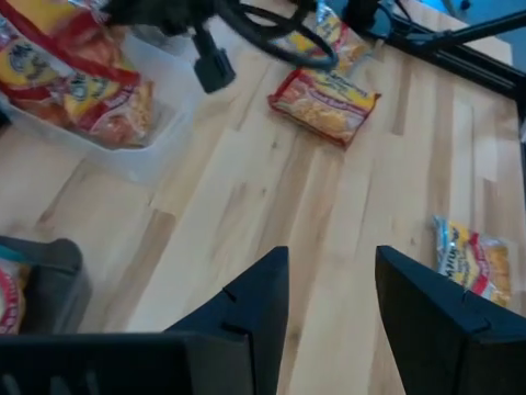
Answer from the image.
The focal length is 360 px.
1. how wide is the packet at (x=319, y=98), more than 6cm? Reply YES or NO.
YES
